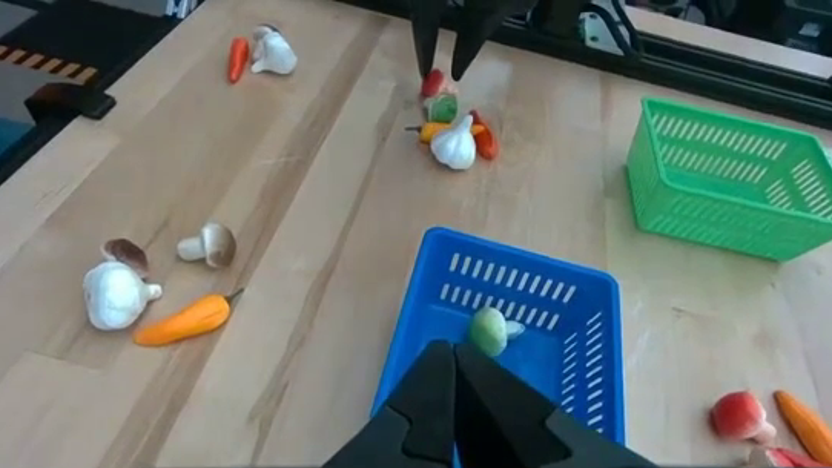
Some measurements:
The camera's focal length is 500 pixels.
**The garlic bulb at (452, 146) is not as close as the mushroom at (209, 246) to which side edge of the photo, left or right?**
left

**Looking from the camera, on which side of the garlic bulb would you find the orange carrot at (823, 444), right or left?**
right

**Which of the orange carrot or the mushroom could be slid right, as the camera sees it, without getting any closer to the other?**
the orange carrot

